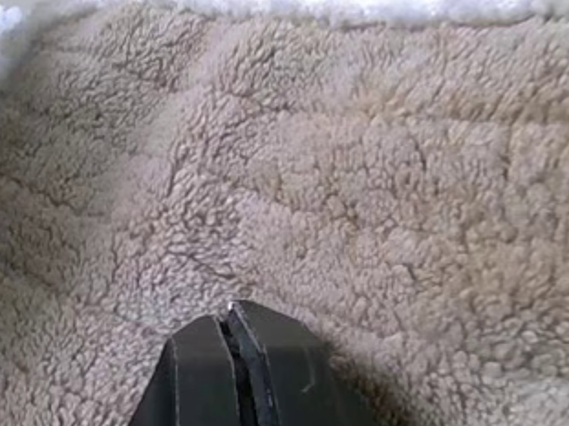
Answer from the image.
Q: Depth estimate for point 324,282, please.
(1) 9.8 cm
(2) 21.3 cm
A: (1)
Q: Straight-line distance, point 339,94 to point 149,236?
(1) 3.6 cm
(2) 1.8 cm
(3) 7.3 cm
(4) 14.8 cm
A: (1)
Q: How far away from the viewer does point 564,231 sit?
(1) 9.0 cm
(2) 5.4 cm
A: (1)
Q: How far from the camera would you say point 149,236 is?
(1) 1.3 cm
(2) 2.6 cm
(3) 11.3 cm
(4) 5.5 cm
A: (3)
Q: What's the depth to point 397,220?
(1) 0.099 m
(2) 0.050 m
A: (1)
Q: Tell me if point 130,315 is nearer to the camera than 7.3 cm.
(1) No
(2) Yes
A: (1)
